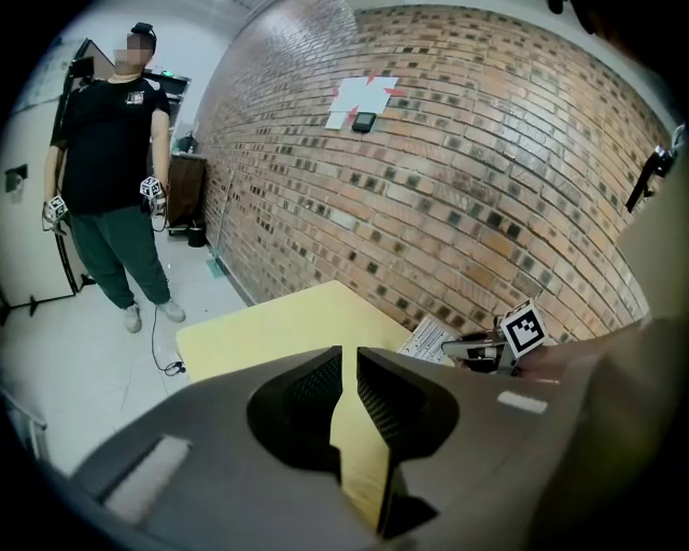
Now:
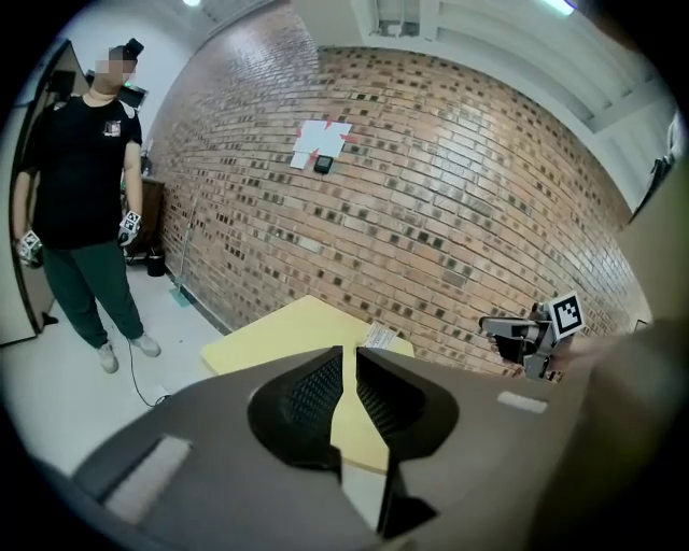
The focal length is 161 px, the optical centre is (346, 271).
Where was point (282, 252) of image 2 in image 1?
[311, 227]
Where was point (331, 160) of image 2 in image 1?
[373, 117]
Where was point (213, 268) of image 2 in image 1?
[245, 241]
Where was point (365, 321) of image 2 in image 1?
[399, 322]
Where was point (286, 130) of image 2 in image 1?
[322, 92]
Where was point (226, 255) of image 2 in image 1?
[257, 228]
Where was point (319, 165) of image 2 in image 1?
[358, 123]
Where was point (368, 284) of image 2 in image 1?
[411, 276]
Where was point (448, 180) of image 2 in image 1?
[527, 147]
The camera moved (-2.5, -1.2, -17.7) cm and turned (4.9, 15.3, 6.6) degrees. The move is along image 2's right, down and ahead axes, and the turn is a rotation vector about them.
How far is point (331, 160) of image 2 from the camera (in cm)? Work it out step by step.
Same point in image 1: (373, 117)
Lens distortion: too large to triangulate
Estimated depth ≈ 73.8 cm
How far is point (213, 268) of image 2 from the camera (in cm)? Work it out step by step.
Same point in image 1: (245, 241)
Lens distortion: too large to triangulate
Estimated depth ≈ 107.8 cm
